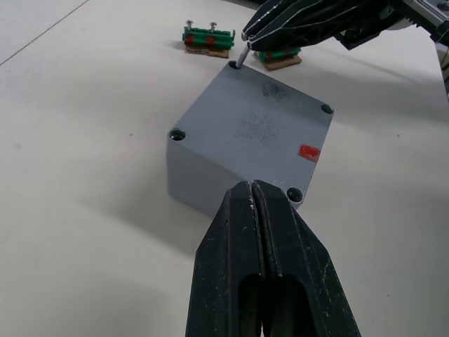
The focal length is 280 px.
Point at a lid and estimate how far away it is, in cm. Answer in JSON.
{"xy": [259, 120], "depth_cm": 15.1}
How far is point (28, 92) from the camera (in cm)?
20.4
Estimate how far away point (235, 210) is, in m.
0.073
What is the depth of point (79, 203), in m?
0.162
